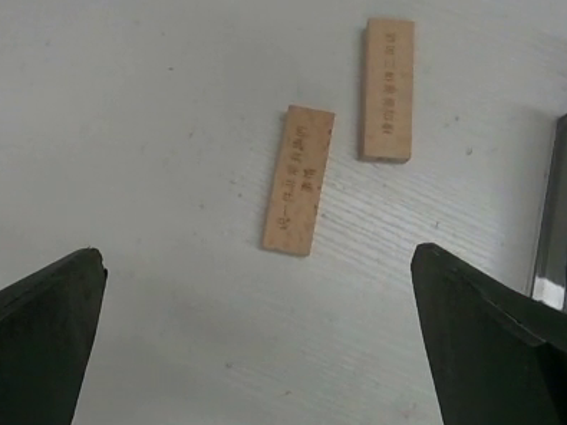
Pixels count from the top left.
**Toward which side of the frame must the light-tan wood block seen at (x=305, y=144) be moved to get to the short lettered tan block seen at (x=391, y=38)? Say left or right.**
right

**To head to the light-tan wood block seen at (x=305, y=144), should the short lettered tan block seen at (x=391, y=38) move down or up in the image?**
down

**width of the light-tan wood block seen at (x=305, y=144) less than 0.94 cm?**
no

**Is the width of the short lettered tan block seen at (x=391, y=38) too great for fingers that open to 6 cm?**
no

